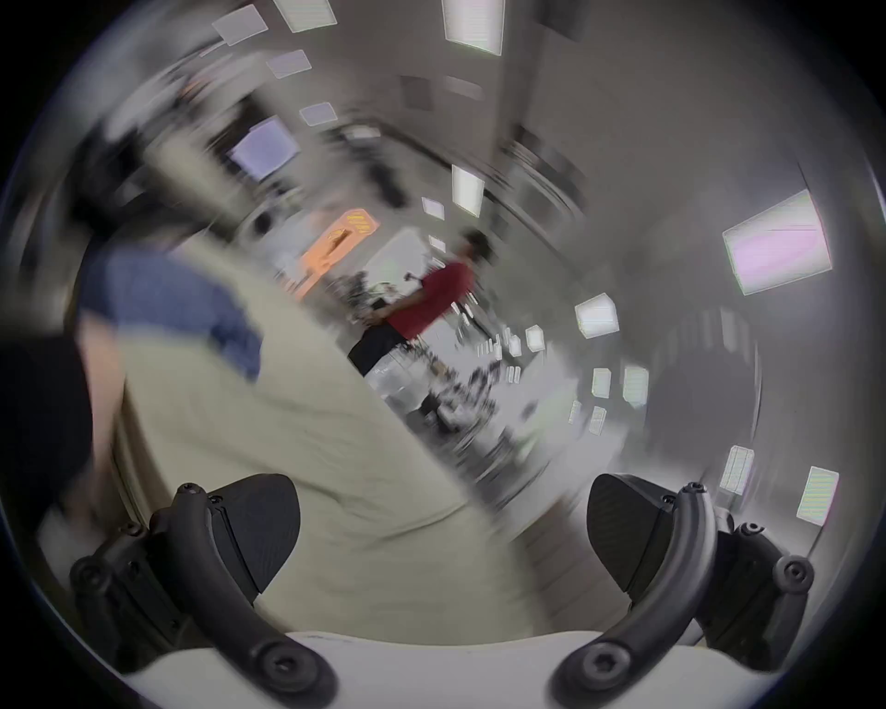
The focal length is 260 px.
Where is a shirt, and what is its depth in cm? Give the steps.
Location: (444, 286)
Edges: (394, 328), (468, 265)
Span in the image = sqrt((468 - 394)**2 + (328 - 265)**2) = 97 px
True span ~ 65.5 cm
Depth = focal length * true span / span in the image = 260 * 65.5 / 97 = 175.6 cm
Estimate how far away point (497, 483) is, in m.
4.004
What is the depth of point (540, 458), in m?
3.808
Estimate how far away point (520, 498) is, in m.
3.165
